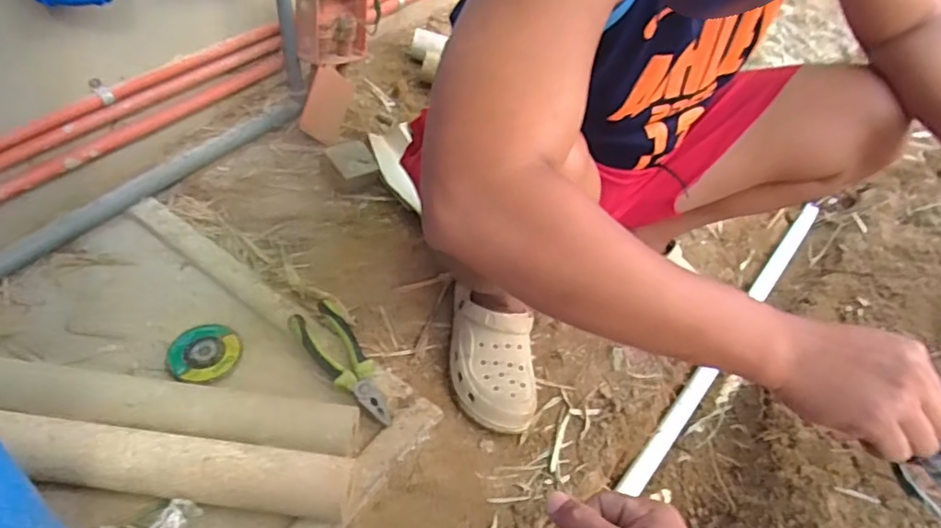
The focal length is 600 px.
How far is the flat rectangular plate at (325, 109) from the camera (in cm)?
107.5
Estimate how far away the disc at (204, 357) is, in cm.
76.6
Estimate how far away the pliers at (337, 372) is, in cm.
75.6
